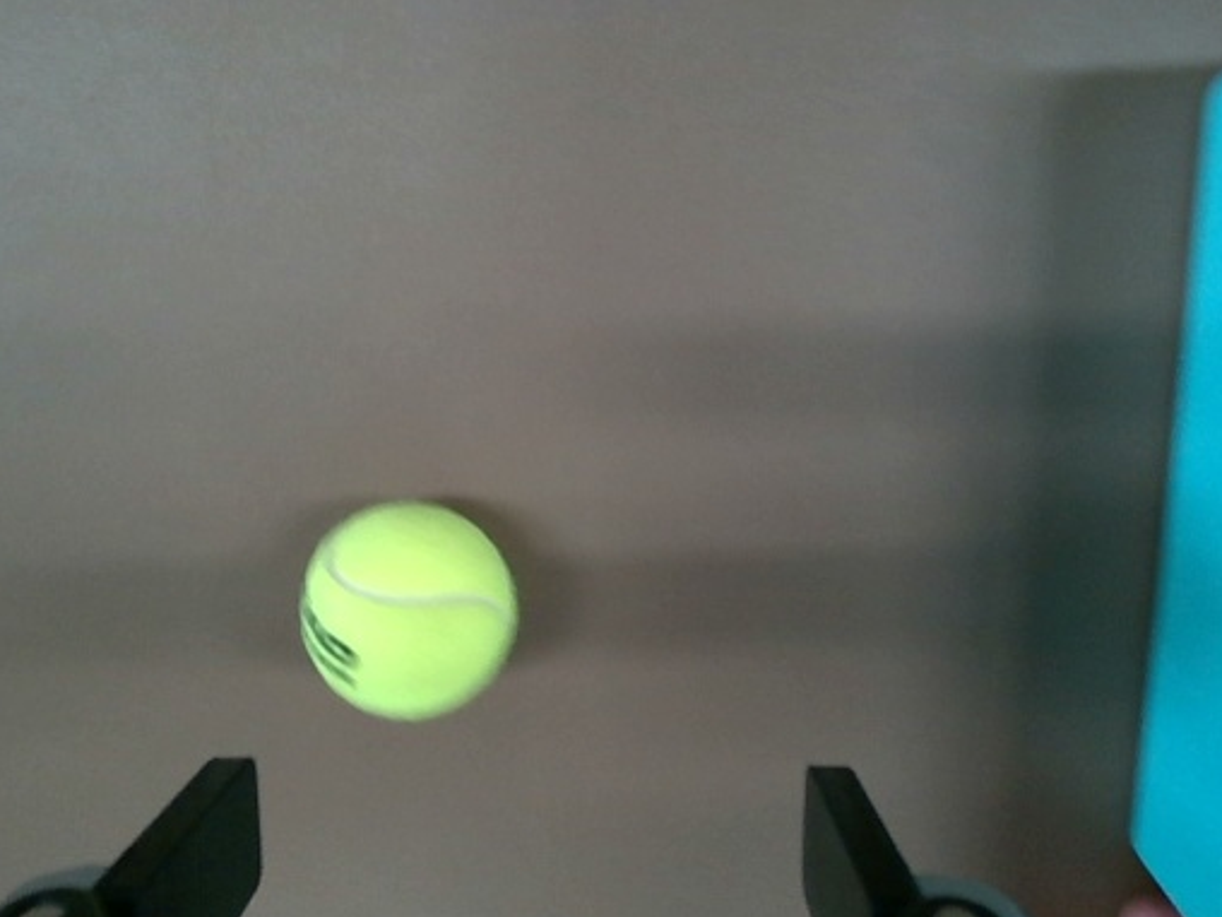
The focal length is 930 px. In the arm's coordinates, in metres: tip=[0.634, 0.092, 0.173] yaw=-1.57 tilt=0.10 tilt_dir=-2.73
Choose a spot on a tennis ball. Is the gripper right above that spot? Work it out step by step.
Tennis ball: pixel (410, 610)
Going straight down, the gripper lands at: (545, 507)
Offset right in the picture ≈ -0.042 m
Offset up in the picture ≈ -0.016 m
Picture right, in the arm's axes = (cos(yaw), sin(yaw)) = (cos(-1.57), sin(-1.57)) = (0.001, -1.000)
Picture up, in the arm's axes = (-sin(yaw), cos(yaw)) = (1.000, 0.001)
Move = offset right · picture right + offset up · picture up = -0.042 · (0.001, -1.000) + (-0.016) · (1.000, 0.001) = (-0.016, 0.042) m
New position = tip + move = (0.634, 0.092) + (-0.016, 0.042) = (0.618, 0.134) m
Length of the move = √((-0.016)² + 0.042²) = 0.045 m
Lined up (within 0.02 m)? 0.045 ≥ 0.02, so no
